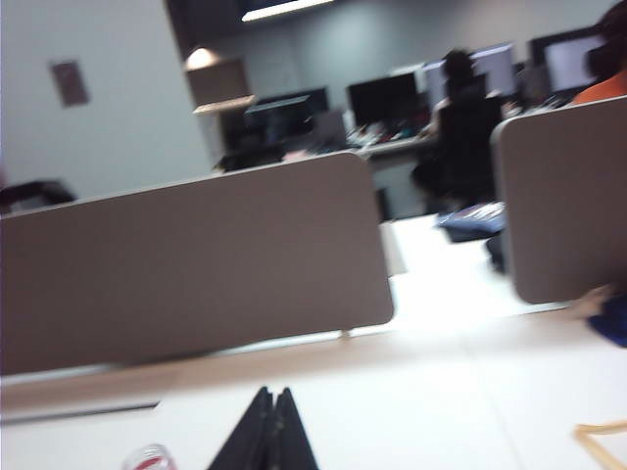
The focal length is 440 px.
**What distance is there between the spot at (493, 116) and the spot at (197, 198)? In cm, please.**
Roughly 283.1 cm.

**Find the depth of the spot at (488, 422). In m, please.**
Looks like 0.568 m.

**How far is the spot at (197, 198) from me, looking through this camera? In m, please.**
Estimated at 0.743 m.

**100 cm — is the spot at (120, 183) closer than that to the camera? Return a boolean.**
false

